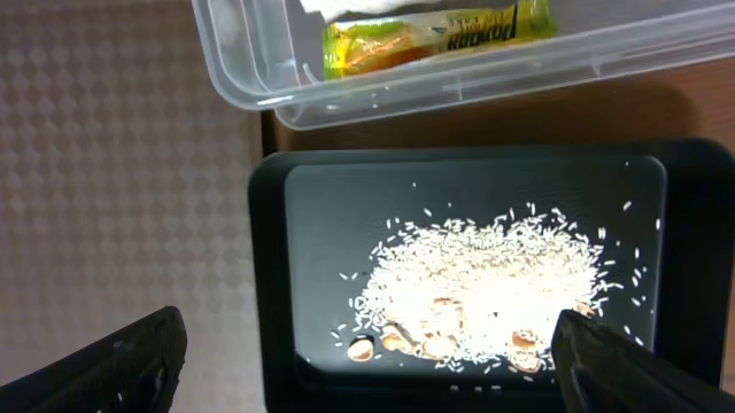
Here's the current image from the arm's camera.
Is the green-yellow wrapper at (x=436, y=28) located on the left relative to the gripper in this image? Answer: no
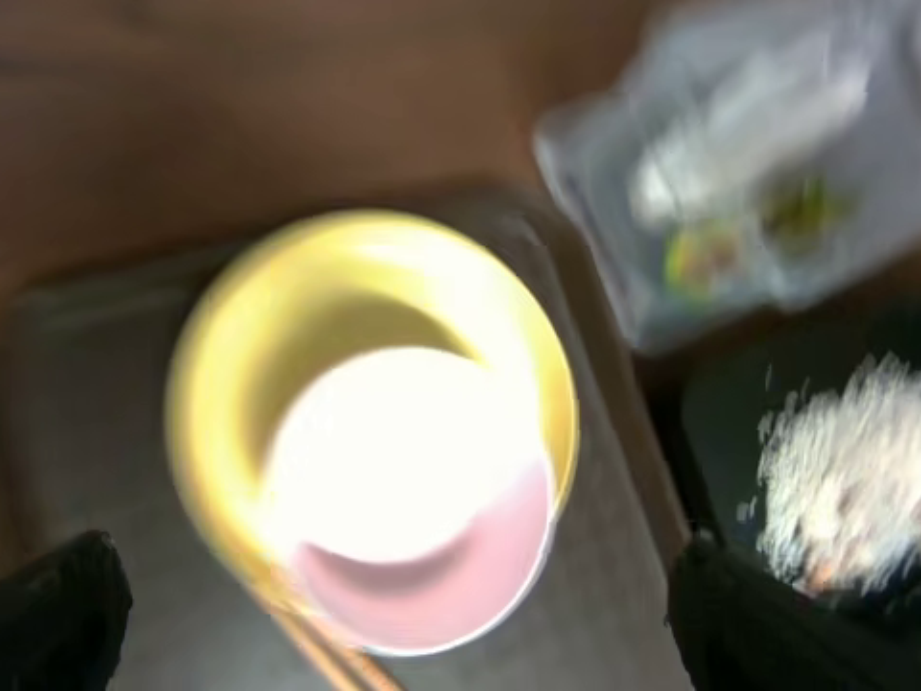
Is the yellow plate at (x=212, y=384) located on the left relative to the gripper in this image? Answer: yes
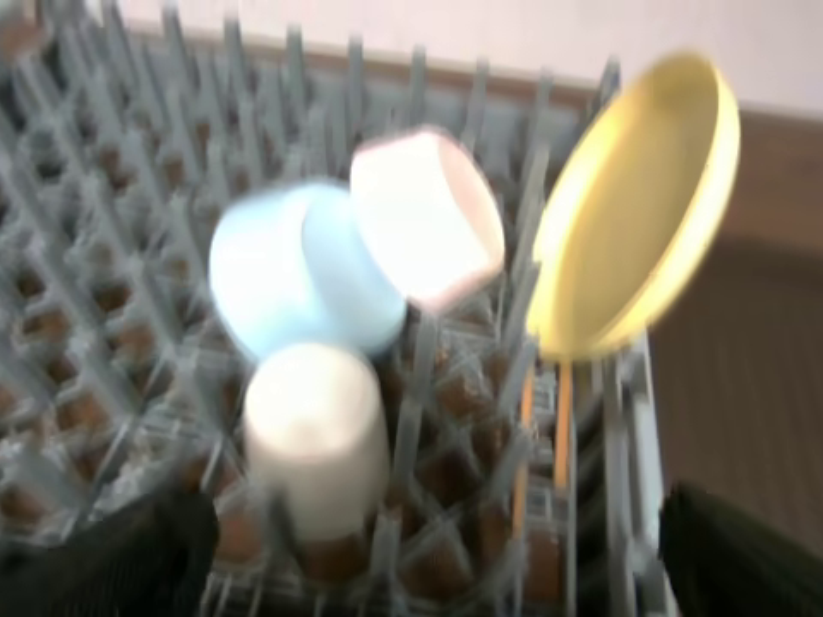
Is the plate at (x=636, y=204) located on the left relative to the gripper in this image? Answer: no
